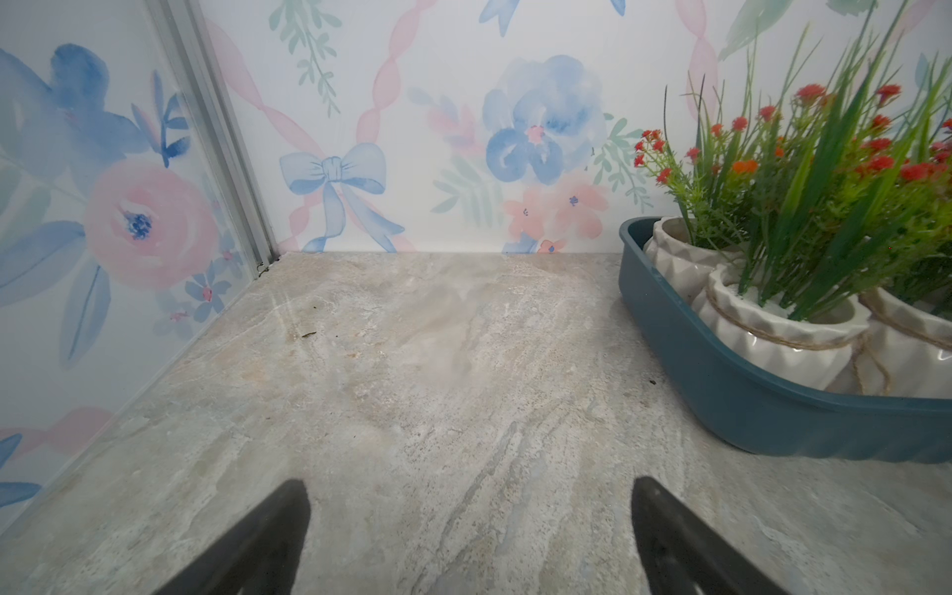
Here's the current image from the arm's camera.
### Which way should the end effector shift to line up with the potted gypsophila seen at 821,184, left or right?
right

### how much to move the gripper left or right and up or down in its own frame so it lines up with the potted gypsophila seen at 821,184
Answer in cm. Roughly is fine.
right by 20 centimeters and up by 6 centimeters

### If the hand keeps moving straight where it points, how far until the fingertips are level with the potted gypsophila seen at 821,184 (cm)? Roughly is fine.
13 centimeters

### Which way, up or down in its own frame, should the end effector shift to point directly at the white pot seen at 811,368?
down

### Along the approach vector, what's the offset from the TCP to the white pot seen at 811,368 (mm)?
105 millimeters

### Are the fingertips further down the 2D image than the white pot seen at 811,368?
yep

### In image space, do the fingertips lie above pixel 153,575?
yep

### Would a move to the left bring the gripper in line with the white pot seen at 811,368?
nope

